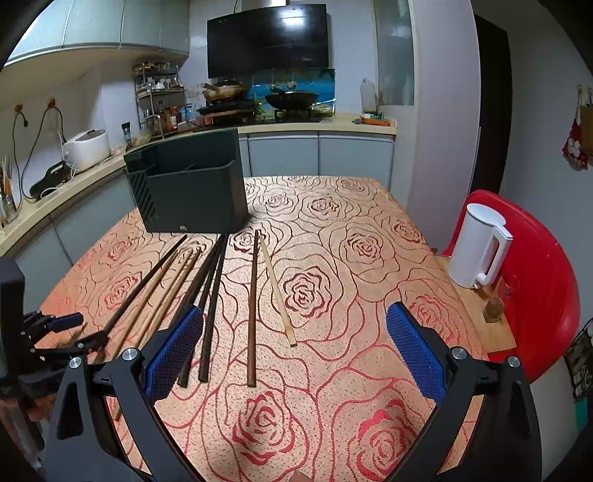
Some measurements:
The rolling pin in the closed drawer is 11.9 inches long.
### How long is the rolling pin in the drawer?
11.9 inches

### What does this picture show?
A kitchen seen past black gripper jaws with blue pads, with chopsticks and a dark basket lying on a patterned table and a counter and stove behind.

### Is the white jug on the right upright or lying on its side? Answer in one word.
Upright

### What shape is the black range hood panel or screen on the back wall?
A wide rectangle

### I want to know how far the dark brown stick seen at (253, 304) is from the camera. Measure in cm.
23.9

